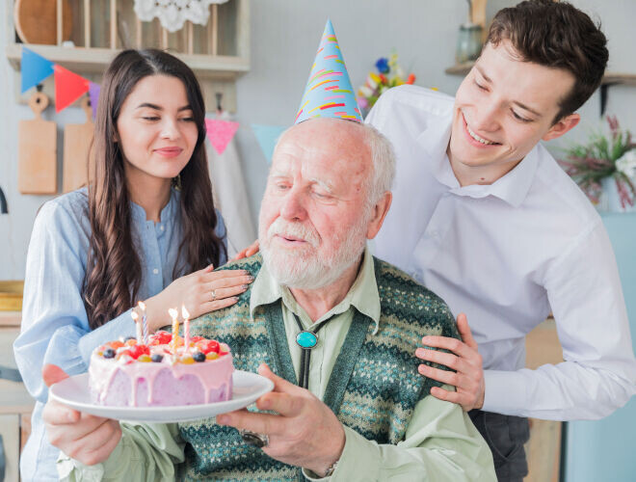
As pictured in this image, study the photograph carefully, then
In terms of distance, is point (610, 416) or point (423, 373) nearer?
point (423, 373)

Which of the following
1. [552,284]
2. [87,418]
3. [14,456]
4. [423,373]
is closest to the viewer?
[87,418]

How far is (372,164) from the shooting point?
4.65 feet

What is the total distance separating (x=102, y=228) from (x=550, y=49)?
120cm

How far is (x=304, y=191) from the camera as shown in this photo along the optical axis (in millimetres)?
1363

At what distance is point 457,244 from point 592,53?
56 centimetres

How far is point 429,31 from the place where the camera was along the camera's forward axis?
3.26 m

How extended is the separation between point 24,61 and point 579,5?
2.64 meters

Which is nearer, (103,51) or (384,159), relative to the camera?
(384,159)

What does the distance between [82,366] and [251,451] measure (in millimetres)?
542

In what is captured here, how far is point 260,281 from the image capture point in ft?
4.74

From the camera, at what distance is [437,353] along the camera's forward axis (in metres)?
1.36

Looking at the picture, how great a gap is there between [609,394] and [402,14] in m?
2.24

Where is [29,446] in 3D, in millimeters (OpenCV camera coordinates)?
(-774, 552, 1743)

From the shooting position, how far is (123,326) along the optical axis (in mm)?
1599

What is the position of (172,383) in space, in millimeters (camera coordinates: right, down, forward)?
(-221, 216, 986)

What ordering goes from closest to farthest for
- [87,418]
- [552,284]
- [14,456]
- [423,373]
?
1. [87,418]
2. [423,373]
3. [552,284]
4. [14,456]

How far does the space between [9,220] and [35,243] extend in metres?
1.32

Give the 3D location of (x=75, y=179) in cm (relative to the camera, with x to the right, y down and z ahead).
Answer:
(-106, -27, 285)

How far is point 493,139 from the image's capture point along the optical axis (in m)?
1.47

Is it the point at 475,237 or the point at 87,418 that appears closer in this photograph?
the point at 87,418

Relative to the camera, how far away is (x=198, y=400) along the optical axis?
995 mm

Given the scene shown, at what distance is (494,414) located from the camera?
1684mm
